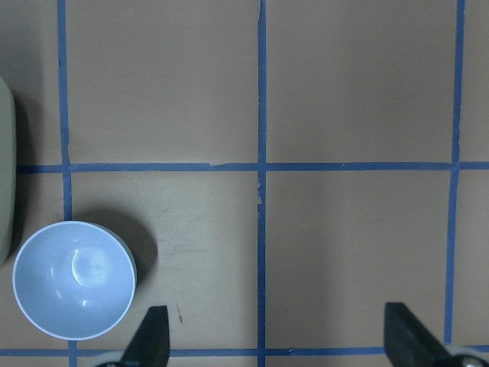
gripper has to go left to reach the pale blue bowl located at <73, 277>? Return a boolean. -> true
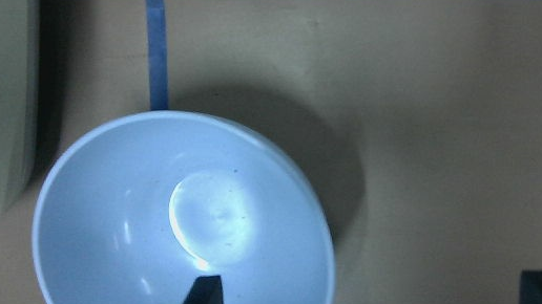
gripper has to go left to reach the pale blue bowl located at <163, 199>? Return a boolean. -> true
